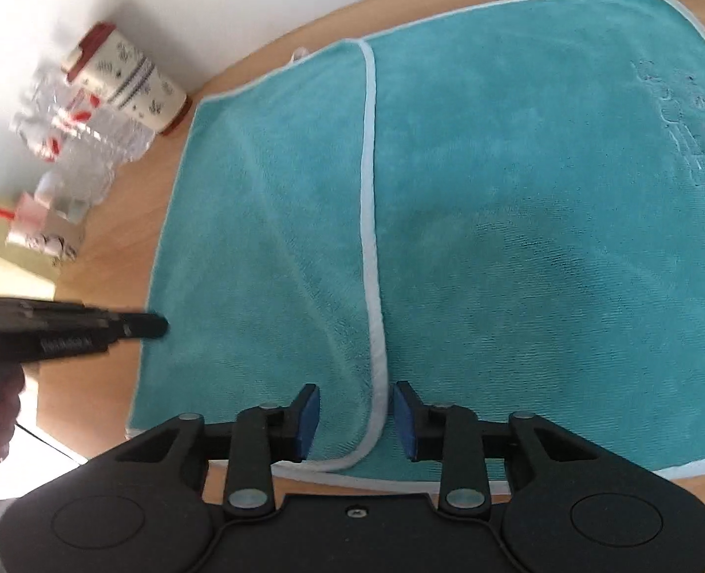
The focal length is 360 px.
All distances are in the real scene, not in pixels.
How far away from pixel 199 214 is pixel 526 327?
0.261 m

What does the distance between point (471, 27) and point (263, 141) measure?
0.645 feet

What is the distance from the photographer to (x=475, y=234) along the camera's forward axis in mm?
177

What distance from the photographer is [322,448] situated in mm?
175

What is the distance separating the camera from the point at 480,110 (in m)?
0.200

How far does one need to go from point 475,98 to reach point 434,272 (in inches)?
4.81

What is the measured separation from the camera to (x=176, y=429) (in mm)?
79

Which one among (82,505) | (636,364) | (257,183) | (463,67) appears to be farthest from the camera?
(257,183)

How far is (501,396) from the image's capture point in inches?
5.73

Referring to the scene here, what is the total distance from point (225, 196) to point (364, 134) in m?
0.123

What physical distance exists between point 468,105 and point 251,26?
321 millimetres

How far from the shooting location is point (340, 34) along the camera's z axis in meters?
0.313

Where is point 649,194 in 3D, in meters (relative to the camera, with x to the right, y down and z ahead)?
(0.149, -0.049, 0.136)

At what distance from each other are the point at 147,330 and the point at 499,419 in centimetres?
22.5

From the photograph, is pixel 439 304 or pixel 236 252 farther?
pixel 236 252

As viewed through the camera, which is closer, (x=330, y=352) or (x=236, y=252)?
(x=330, y=352)

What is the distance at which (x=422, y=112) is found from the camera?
220mm

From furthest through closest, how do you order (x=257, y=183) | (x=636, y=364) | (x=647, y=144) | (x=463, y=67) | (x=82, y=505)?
(x=257, y=183) > (x=463, y=67) > (x=647, y=144) > (x=636, y=364) > (x=82, y=505)

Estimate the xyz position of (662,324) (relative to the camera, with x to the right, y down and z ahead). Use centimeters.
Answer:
(13.6, 1.4, 11.8)

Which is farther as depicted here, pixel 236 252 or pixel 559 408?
pixel 236 252

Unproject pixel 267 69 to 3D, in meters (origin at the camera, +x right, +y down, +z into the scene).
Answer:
(-0.093, -0.242, 0.352)

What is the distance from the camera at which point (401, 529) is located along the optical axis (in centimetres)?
4.8

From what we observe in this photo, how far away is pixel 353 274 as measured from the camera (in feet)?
0.666
